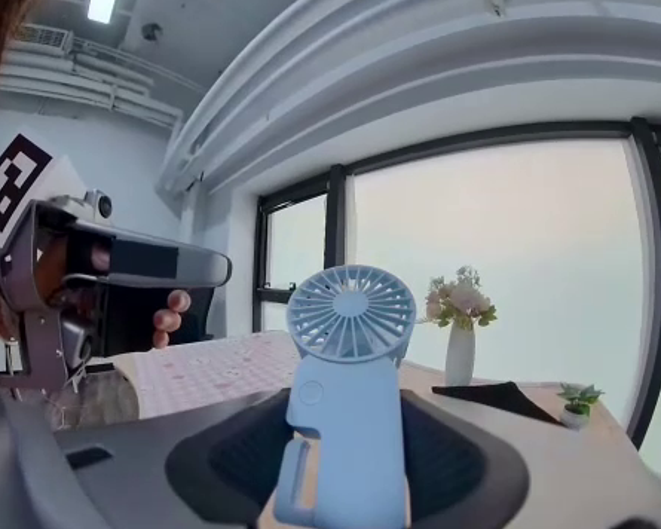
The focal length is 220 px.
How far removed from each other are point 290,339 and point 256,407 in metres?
1.02

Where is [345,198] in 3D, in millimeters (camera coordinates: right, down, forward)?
(94, -433, 1442)

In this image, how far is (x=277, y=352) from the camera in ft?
2.76

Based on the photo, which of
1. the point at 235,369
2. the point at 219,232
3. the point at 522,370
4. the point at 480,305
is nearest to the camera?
the point at 480,305

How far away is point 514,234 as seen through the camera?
83.4cm

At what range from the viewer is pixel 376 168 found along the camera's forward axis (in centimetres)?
133.8

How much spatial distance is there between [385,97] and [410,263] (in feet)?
2.82

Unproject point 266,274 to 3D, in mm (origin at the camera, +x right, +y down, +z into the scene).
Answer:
(-583, 84, 2018)

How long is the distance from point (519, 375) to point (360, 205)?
1.29 m

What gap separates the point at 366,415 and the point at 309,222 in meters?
1.67

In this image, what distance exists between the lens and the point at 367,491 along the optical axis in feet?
0.19

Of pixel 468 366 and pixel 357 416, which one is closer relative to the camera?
pixel 357 416

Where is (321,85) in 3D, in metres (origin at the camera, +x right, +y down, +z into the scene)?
(-0.058, -0.934, 1.016)

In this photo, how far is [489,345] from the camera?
86.2 centimetres

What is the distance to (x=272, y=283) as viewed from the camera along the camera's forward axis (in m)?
1.98

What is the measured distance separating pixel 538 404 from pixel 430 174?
3.740 feet

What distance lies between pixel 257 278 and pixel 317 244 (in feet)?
2.41

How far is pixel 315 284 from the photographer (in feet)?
0.40

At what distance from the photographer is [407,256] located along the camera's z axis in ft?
3.89

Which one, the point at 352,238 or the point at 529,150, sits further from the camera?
the point at 352,238

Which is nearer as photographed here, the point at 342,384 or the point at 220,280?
the point at 342,384

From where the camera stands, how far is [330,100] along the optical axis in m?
1.15

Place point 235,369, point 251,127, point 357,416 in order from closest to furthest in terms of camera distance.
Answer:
point 357,416
point 235,369
point 251,127
